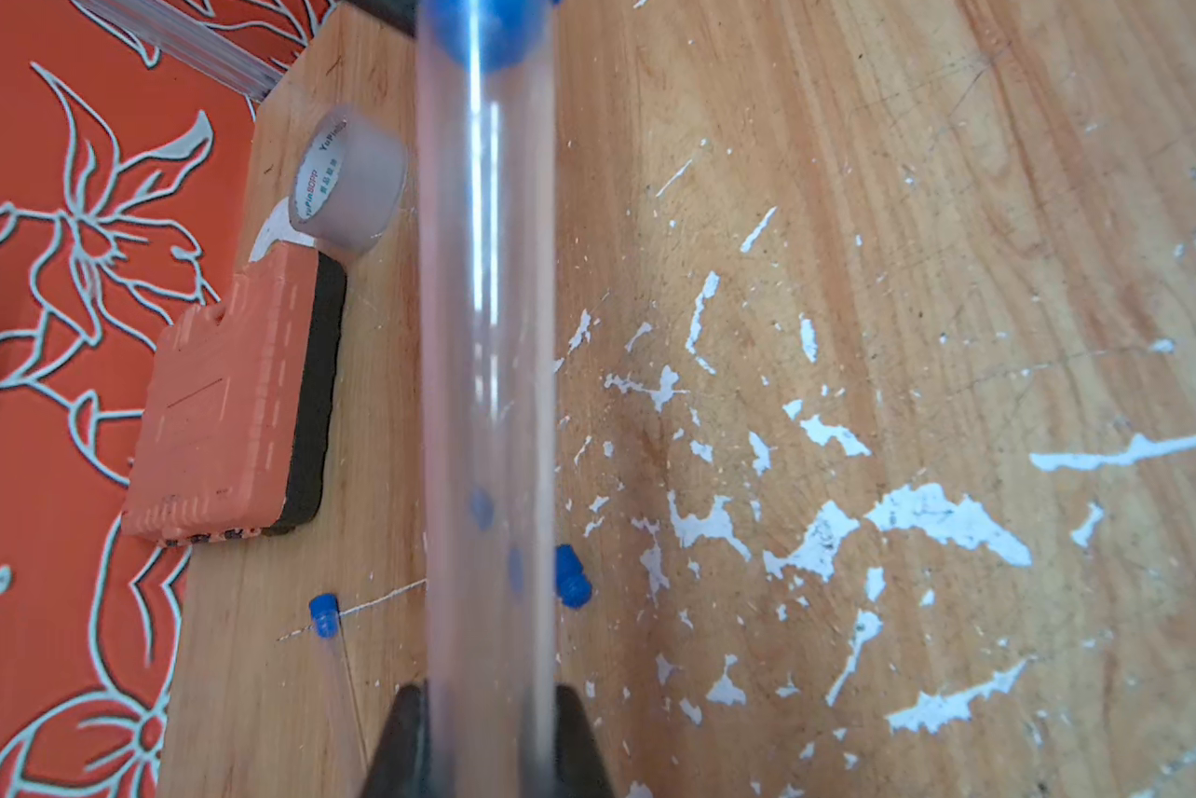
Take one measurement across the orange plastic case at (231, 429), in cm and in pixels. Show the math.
Real size ≈ 18.9 cm
Endpoints: (217, 538), (254, 263)
Size in pixels = √((254 - 217)² + (538 - 263)²) = 277 px
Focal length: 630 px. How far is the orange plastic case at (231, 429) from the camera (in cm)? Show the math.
Depth = focal length · real size / size in pixels = 630 · 18.9 / 277 = 43.0 cm
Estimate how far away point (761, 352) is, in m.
0.229
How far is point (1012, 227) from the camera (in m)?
0.182
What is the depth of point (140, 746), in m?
0.544
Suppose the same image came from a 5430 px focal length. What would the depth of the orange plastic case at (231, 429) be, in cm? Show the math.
Depth = focal length · real size / size in pixels = 5430 · 18.9 / 277 = 370.5 cm
